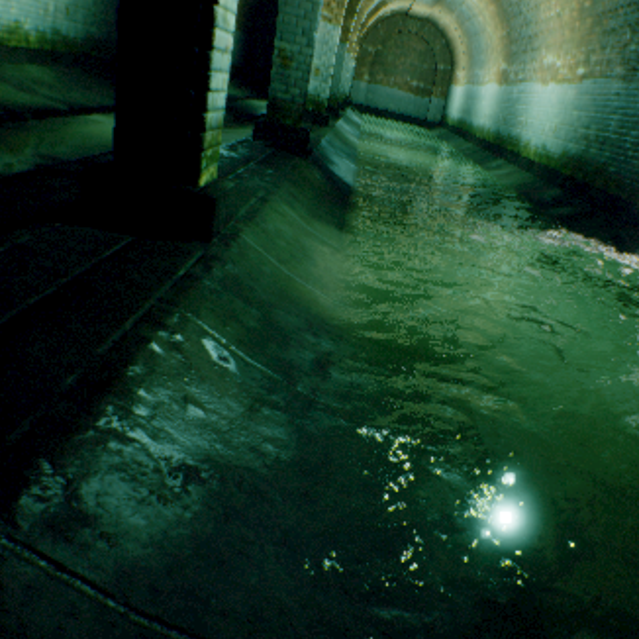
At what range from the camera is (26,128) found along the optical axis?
27.5ft

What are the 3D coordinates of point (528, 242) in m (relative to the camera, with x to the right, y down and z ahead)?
(2.72, -0.99, 7.89)

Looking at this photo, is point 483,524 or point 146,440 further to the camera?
point 483,524

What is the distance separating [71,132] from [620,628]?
8.78 m

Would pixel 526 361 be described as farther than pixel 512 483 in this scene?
Yes

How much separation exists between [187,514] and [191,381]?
1.85 feet

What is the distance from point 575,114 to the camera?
11320mm

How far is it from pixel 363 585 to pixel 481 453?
38.9 inches

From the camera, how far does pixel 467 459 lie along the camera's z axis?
2356 millimetres

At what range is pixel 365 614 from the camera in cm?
152

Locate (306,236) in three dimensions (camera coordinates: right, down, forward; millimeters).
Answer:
(-68, -578, 4548)

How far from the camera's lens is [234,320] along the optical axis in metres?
2.62

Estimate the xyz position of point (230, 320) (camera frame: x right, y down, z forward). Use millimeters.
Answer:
(-344, 12, 2595)

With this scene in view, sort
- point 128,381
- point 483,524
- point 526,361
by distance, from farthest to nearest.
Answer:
point 526,361 → point 483,524 → point 128,381

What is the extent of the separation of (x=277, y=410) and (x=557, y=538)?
1128 millimetres

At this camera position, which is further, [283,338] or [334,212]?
[334,212]

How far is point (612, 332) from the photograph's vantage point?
4803 mm

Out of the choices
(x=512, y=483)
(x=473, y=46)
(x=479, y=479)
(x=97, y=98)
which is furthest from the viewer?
(x=473, y=46)

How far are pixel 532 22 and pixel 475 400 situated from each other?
574 inches

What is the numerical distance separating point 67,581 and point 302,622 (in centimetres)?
53

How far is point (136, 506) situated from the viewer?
1.48 meters

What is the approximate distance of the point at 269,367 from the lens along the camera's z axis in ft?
8.13

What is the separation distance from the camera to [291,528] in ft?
5.66
